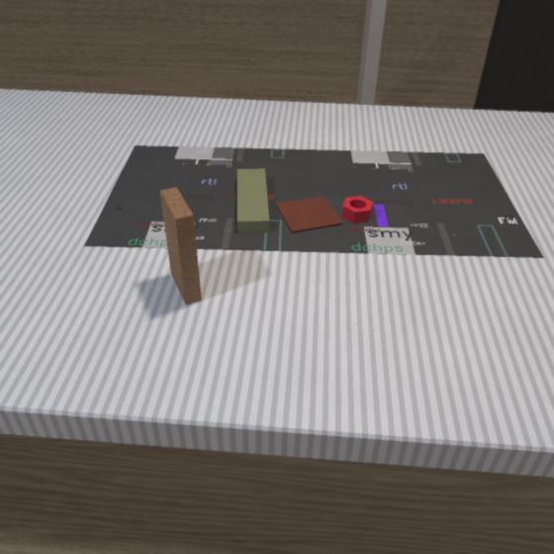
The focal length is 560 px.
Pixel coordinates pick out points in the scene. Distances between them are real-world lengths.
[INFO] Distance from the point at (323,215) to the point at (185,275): 17.1cm
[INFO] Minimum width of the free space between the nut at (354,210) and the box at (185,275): 16.2cm
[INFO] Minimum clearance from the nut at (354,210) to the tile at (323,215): 0.4cm
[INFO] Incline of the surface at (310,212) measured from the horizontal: 0°
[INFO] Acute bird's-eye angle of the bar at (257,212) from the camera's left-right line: 87°
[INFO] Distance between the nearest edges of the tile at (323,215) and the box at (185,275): 10.6cm
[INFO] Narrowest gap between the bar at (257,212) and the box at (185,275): 6.8cm
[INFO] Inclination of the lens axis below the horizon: 39°
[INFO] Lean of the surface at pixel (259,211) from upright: 90°
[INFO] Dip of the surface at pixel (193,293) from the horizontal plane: 90°
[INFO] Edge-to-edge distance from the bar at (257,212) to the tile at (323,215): 0.9cm
